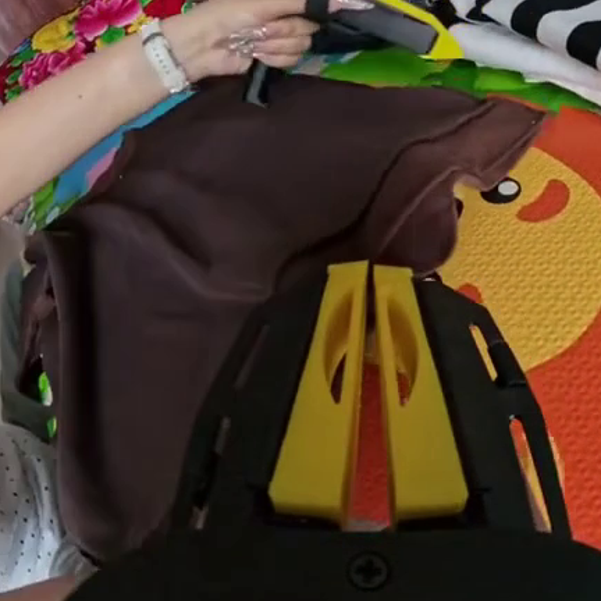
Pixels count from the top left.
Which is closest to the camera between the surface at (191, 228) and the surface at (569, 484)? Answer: The closer one is the surface at (569, 484).
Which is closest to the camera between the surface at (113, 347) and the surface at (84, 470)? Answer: The closer one is the surface at (84, 470).
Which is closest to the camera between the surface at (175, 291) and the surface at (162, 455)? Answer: The closer one is the surface at (162, 455).
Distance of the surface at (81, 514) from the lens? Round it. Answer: Approximately 16in.
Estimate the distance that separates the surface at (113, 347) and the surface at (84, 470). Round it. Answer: Approximately 7in.
